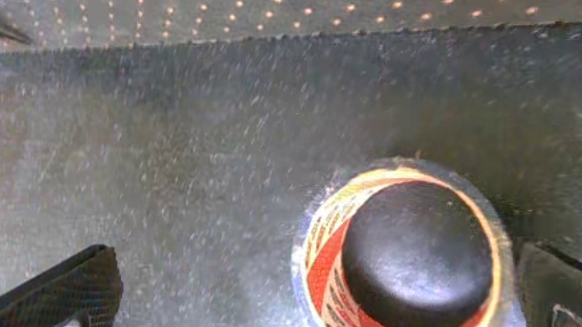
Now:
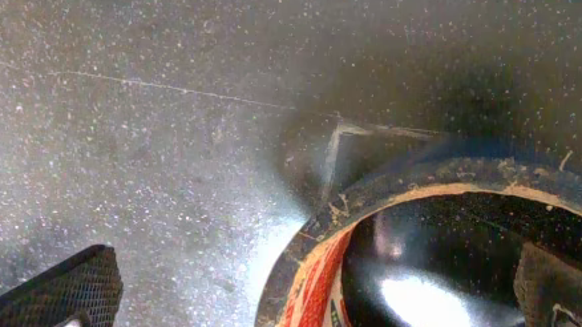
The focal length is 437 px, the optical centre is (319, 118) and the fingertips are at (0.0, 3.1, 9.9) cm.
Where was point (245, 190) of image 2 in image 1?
[283, 213]
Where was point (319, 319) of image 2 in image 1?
[331, 259]
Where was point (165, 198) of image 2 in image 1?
[235, 224]
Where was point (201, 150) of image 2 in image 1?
[257, 192]
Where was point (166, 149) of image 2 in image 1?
[236, 194]
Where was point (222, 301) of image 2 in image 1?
[270, 285]
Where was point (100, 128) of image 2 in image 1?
[195, 185]
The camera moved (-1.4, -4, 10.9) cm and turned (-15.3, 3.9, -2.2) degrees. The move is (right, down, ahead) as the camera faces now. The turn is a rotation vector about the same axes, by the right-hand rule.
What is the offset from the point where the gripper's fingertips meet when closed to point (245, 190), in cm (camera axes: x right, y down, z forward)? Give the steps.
Match in image 1: (283, 213)
Lens distortion: small
With the camera's turn undone = (283, 213) rotated by (15.3, -3.9, 2.2) degrees = (252, 93)
Shift in y = 93 − 190 = -97 px
Pixels from centre = 93 − 118 = -25 px
Depth = (focal length × move down − pixels from centre × move ahead) / shift = (437 × (-4) − (-25) × 10.9) / (-97) = (-1748 − (-272.5)) / (-97) = -1475.5 / (-97) = 15.2 cm
Right of the camera = (x − centre x) × depth / focal length = (245 − 319) × 15.2 / 437 = -2.6 cm
Down from the camera = (y − centre y) × depth / focal length = (190 − 118) × 15.2 / 437 = 2.5 cm
From the fingertips = (right, down, depth) − fingertips = (-2.6, 2.5, 15.2) − (0.0, 3.1, 9.9) = (-2.6, -0.6, 5.3) cm
Between the fingers? no
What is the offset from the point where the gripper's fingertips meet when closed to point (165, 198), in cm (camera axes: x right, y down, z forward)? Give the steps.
Match in image 1: (235, 224)
Lens distortion: small
With the camera's turn undone = (235, 224) rotated by (15.3, -3.9, 2.2) degrees = (205, 102)
Shift in y = 102 − 198 = -96 px
Pixels from centre = 102 − 118 = -16 px
Depth = (focal length × move down − pixels from centre × move ahead) / shift = (437 × (-4) − (-16) × 10.9) / (-96) = (-1748 − (-174.4)) / (-96) = -1573.6 / (-96) = 16.4 cm
Right of the camera = (x − centre x) × depth / focal length = (165 − 319) × 16.4 / 437 = -5.8 cm
Down from the camera = (y − centre y) × depth / focal length = (198 − 118) × 16.4 / 437 = 3.0 cm
From the fingertips = (right, down, depth) − fingertips = (-5.8, 3.0, 16.4) − (0.0, 3.1, 9.9) = (-5.8, -0.1, 6.5) cm
Between the fingers? no
